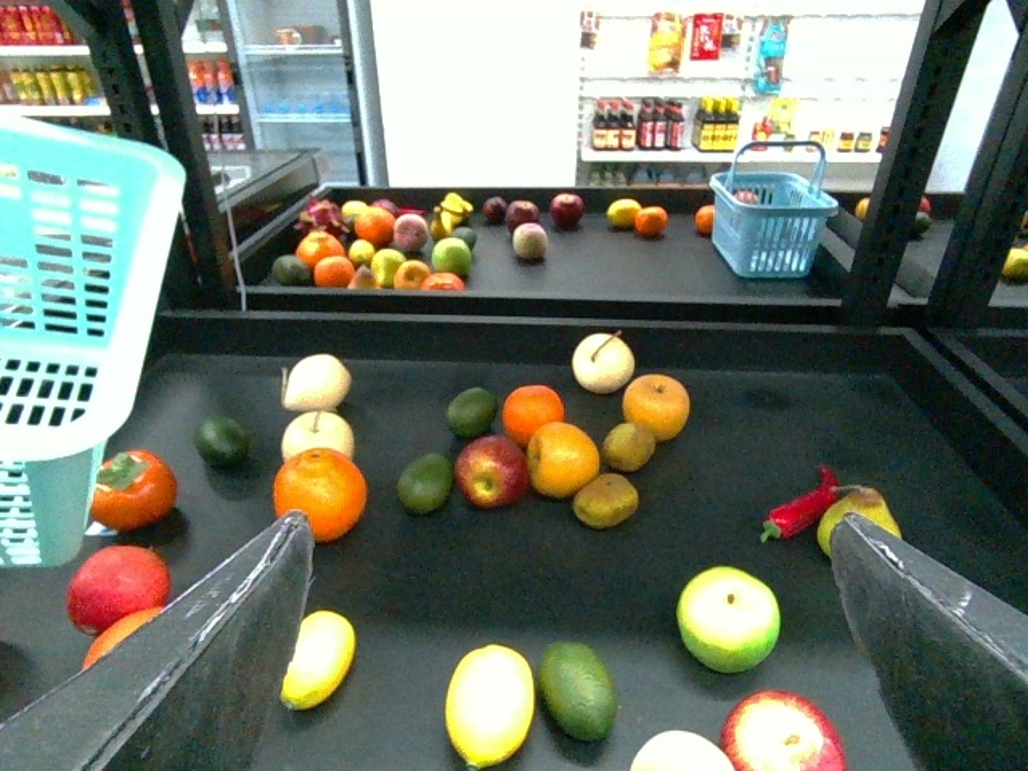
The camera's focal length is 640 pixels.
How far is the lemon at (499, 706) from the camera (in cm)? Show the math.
Real size ≈ 6.7 cm
Edge pixels: (445, 706), (534, 706)
Size in the image = 534 − 445 = 89 px
Depth = focal length × real size ÷ size in the image = 640 × 6.7 ÷ 89 = 48.2 cm
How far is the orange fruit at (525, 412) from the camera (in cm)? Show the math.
Real size ≈ 8.0 cm
Edge pixels: (504, 428), (556, 392)
Size in the image = √((556 − 504)² + (428 − 392)²) = 63 px
Depth = focal length × real size ÷ size in the image = 640 × 8.0 ÷ 63 = 81.3 cm
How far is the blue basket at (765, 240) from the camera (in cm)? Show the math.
Real size ≈ 26.8 cm
Edge pixels: (715, 209), (837, 209)
Size in the image = 837 − 715 = 122 px
Depth = focal length × real size ÷ size in the image = 640 × 26.8 ÷ 122 = 140.6 cm
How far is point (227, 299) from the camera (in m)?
1.08
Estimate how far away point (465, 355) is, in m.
1.03
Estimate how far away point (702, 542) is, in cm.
68.4
